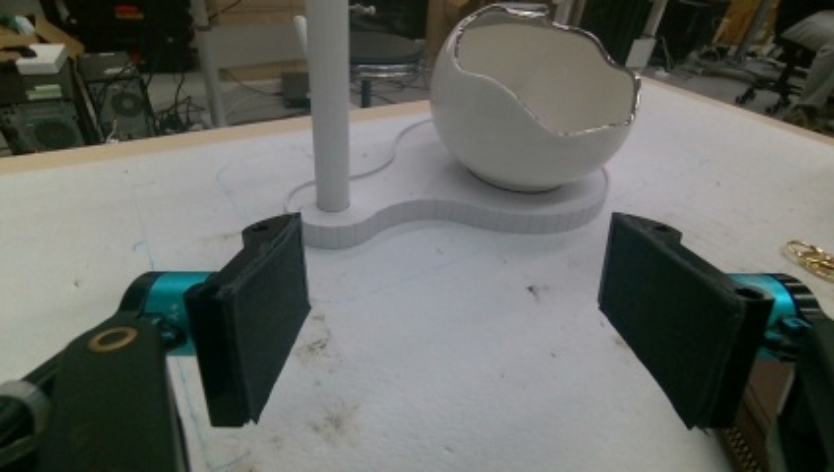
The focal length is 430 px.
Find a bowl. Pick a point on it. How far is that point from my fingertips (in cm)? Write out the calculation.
Where the fingertips would meet: pixel (453, 264), depth: about 11.4 cm
Bowl: pixel (536, 97), depth: about 33.9 cm
Ahead = object depth - fingertip depth = 33.9 - 11.4 = 22.5 cm
Right of the fingertips: about 8.5 cm
Down from the fingertips: about -11.8 cm
Straight-line distance = sqrt(ahead^2 + right^2 + down^2) = sqrt(22.5^2 + 8.5^2 + (-11.8)^2) = 26.8 cm
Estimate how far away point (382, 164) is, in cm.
31.7
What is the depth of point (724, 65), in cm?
338.9
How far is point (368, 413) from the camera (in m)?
0.170
